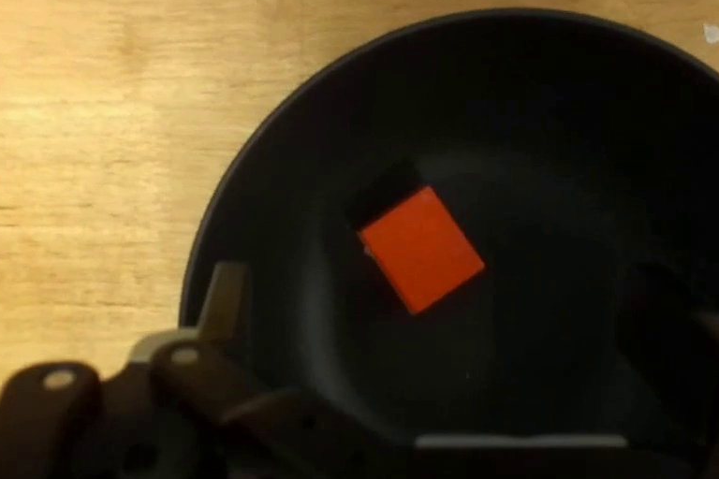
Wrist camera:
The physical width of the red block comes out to 2.8 centimetres.
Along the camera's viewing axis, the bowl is 20.0 centimetres out.
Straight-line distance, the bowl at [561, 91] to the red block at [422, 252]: 6.4 centimetres.
